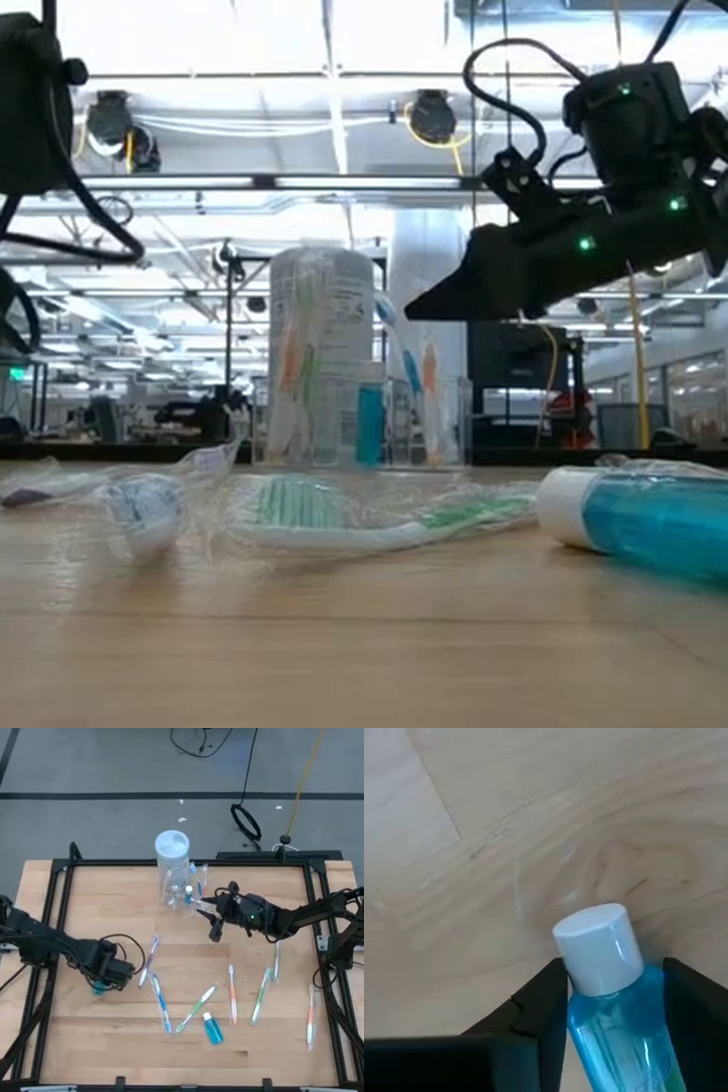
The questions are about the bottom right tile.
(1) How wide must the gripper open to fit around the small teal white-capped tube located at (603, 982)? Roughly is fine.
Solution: Something like 1 inch.
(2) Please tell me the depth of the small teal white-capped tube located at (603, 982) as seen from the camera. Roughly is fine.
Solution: 4 inches from the camera.
